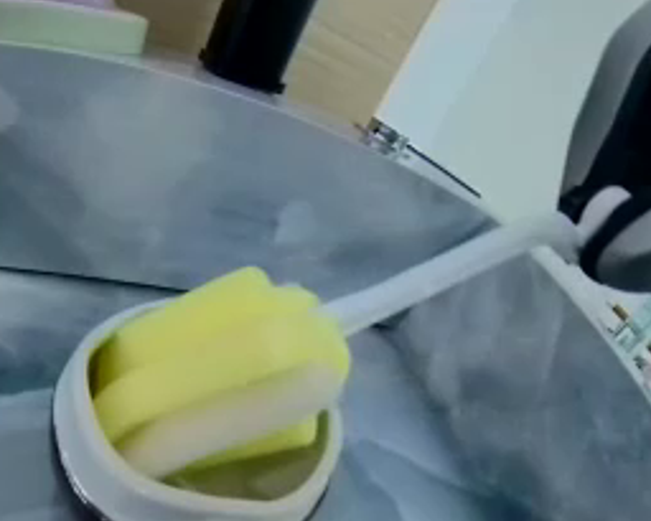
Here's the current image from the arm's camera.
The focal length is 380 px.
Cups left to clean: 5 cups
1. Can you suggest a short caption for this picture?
Sponge brush in a cup
2. am i right that the spot at pixel (242, 517) is further from camera than the spot at pixel (16, 374)
(Y/N)
N
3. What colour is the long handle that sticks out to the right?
White
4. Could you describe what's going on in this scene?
A yellow sponge brush with a pale handle is resting inside a white-rimmed cup. The cup is on a grey-blue, marbled surface with a raised wall curving around behind it. Beyond the wall there is a black upright object and, at the right, something grey and black.
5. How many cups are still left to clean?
5 cups
